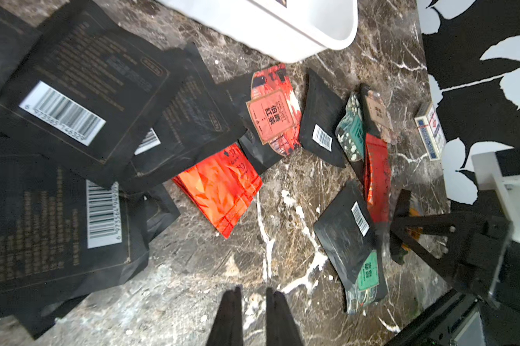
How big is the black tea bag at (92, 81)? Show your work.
Physical span ≈ 8.5 cm
Edge pixels: (45, 155), (126, 31)
Span in the image = √((126 − 45)² + (155 − 31)²) = 148 px
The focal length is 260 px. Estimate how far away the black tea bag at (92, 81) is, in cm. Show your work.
Depth = focal length × physical span / span in the image = 260 × 8.5 / 148 = 14.9 cm
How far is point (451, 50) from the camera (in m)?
0.606
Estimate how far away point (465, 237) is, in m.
0.234
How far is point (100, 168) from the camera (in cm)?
14.2
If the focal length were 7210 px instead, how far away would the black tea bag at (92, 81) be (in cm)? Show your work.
Depth = focal length × physical span / span in the image = 7210 × 8.5 / 148 = 414.1 cm
